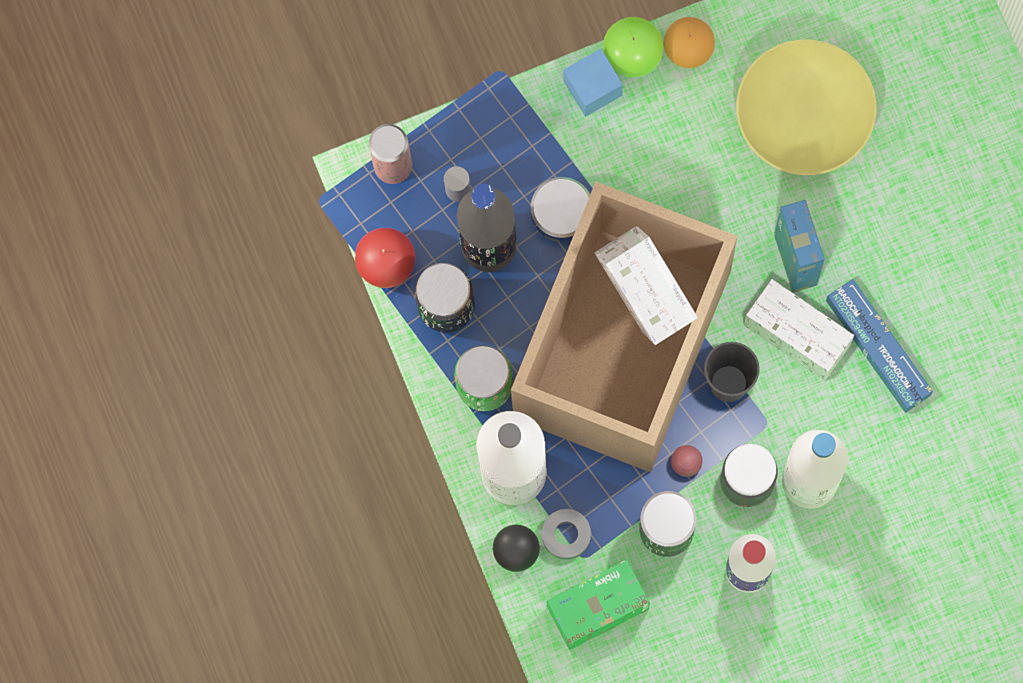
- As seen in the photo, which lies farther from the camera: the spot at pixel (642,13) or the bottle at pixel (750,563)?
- The spot at pixel (642,13).
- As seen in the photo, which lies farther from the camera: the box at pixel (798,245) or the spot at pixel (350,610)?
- The spot at pixel (350,610).
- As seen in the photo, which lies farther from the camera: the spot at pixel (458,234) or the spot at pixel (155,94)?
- The spot at pixel (155,94).
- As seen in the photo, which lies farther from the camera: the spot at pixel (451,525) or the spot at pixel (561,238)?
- The spot at pixel (451,525).
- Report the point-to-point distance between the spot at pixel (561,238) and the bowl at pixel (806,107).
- About 0.39 metres.
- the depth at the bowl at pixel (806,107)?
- About 5.17 metres.
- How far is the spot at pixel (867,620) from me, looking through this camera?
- About 5.03 metres.
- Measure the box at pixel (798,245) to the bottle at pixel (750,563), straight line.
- About 0.43 metres.
